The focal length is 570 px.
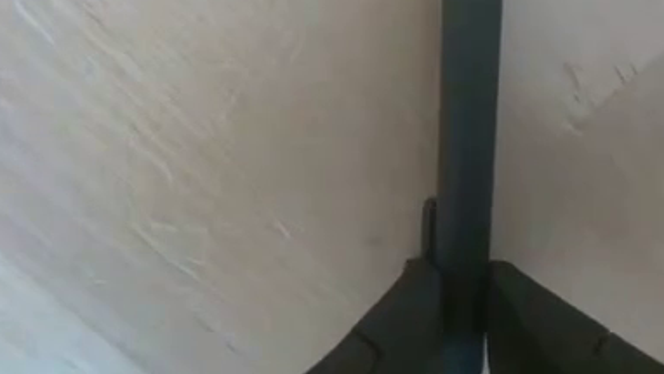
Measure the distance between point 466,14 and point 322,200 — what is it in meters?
0.044

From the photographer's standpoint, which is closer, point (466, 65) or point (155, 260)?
point (466, 65)

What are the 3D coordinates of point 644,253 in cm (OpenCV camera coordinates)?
(6.3, 1.3, 10.5)

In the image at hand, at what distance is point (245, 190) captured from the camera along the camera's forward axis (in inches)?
4.41

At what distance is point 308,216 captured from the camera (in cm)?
11.2

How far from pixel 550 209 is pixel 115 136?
0.084 meters

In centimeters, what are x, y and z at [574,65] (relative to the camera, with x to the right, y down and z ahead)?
(4.4, -2.2, 9.8)

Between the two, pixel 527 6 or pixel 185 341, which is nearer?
pixel 527 6

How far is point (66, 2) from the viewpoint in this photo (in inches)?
4.20

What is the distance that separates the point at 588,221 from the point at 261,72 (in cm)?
6.9

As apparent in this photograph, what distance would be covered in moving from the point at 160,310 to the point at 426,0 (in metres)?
0.081

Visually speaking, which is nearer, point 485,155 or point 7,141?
point 485,155

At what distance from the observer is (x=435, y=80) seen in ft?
0.335

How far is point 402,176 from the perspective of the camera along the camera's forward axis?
108 millimetres

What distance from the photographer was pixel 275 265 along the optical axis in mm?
116

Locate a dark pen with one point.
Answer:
[471,96]

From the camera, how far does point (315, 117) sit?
0.107 metres

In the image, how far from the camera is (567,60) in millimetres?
98
